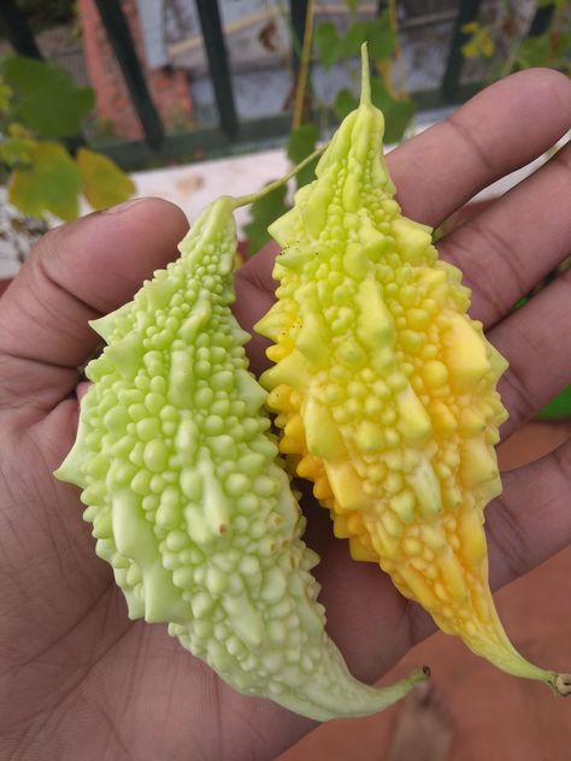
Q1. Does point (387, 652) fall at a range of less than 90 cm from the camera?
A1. yep

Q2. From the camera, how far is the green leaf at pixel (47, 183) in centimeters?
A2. 58.0 cm

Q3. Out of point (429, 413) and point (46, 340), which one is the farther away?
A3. point (46, 340)

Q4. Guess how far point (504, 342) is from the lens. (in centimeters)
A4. 48.5 cm

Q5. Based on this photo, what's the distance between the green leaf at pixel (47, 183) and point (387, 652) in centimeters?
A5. 29.8 cm

